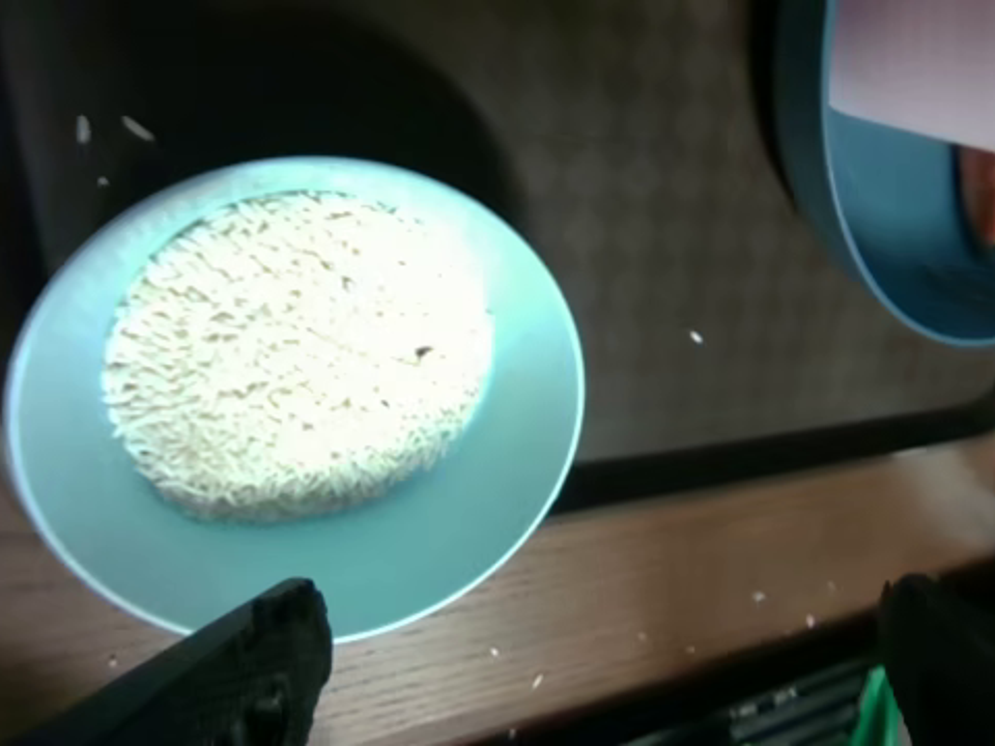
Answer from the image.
How far forward must the end effector still travel before its fingertips draw even with the blue plate at pixel 873,183?
Answer: 19.0 centimeters
Is the blue plate at pixel 873,183 leftward or rightward of the gripper?
Answer: right
State the up/down offset of the blue plate at pixel 873,183 from the gripper's pointing line in the gripper frame.
Answer: up: 2.5 centimeters
Give the along-axis distance from the fingertip plane to the white-blue bowl at pixel 394,556.
Answer: 7.4 centimeters
Camera view: the white-blue bowl at pixel 394,556 left or right of the gripper?
Answer: left
